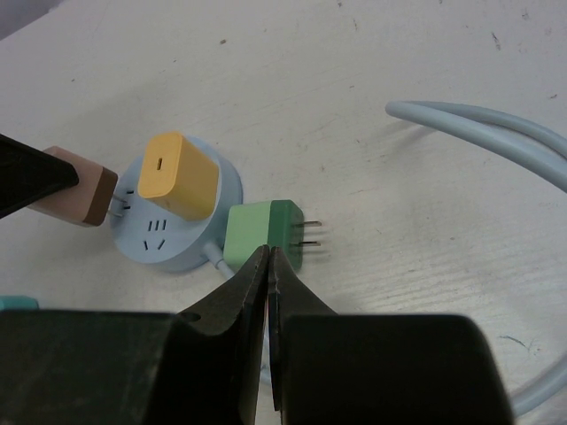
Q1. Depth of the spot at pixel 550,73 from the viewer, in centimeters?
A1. The camera is 20.5 cm from the spot at pixel 550,73.

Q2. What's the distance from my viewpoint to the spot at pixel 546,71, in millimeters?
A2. About 206 mm from the camera.

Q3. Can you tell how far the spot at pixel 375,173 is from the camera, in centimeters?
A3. 22.5 cm.

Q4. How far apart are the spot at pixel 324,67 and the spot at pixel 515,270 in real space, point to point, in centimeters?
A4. Best guess: 19.4 cm.

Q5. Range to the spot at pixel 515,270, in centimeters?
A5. 17.8 cm.

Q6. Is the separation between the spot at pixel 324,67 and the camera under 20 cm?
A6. no

